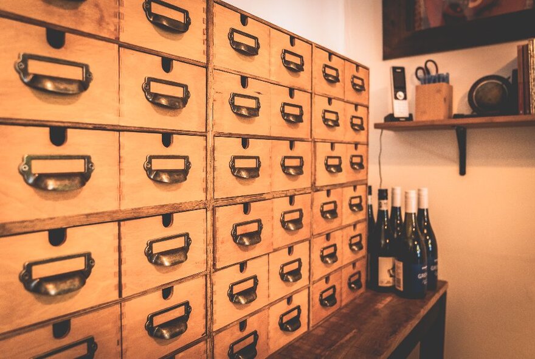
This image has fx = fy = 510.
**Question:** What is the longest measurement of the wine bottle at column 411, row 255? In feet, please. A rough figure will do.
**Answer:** 1 ft

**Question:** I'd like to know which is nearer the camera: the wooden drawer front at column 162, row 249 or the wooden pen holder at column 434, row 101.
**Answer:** The wooden drawer front

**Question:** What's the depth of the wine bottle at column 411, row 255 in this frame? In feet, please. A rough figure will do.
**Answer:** 4 ft

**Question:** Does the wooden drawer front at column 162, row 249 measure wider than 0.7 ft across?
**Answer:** No

